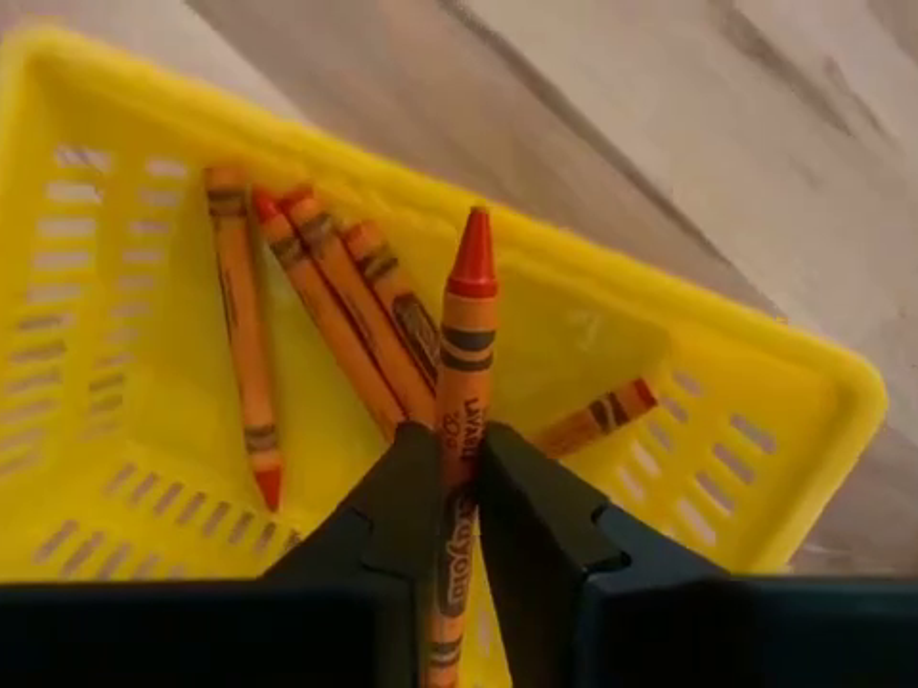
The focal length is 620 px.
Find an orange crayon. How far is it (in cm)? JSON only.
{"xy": [222, 180], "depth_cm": 14.7}
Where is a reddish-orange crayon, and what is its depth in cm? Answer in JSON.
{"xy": [626, 402], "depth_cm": 14.6}
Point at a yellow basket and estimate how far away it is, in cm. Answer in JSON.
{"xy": [90, 484], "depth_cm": 15.8}
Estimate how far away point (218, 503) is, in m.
0.172
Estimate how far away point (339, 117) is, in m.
0.151
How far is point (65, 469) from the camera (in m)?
0.152
